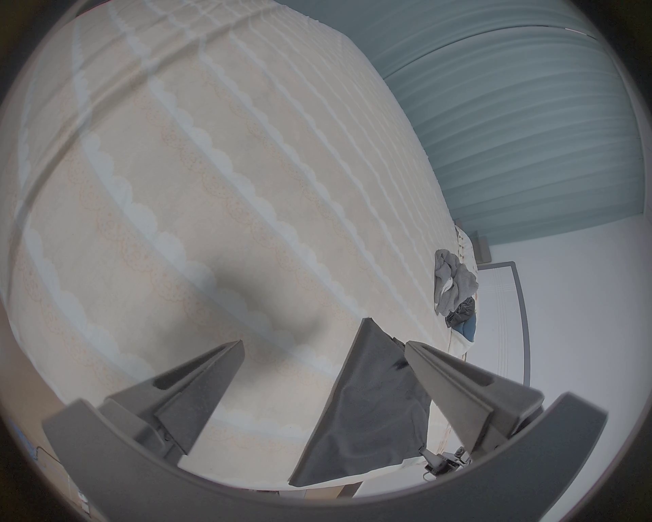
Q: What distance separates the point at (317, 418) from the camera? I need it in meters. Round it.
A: Depth: 0.15 m.
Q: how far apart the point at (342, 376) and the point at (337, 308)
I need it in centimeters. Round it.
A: That's roughly 8 cm.
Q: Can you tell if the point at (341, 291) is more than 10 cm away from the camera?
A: yes
